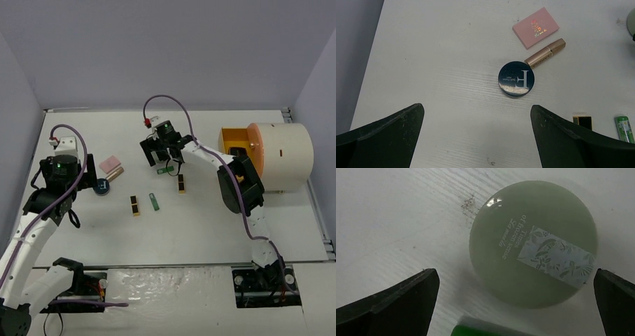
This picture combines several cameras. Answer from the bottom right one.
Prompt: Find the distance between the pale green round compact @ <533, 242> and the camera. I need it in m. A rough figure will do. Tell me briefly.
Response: Around 0.15 m.

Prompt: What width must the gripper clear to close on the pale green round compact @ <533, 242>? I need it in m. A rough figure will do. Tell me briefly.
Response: Something like 0.07 m.

